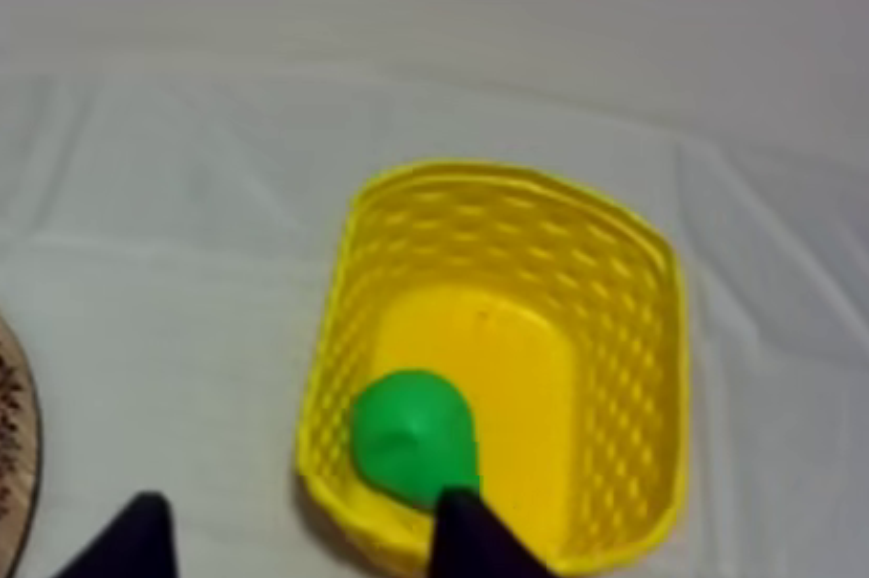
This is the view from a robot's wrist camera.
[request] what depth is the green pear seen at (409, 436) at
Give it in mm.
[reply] about 385 mm
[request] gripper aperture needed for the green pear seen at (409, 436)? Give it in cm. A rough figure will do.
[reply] about 6 cm
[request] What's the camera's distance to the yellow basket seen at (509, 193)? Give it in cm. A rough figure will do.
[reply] about 43 cm
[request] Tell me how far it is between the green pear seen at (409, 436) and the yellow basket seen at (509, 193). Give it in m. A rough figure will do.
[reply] about 0.14 m
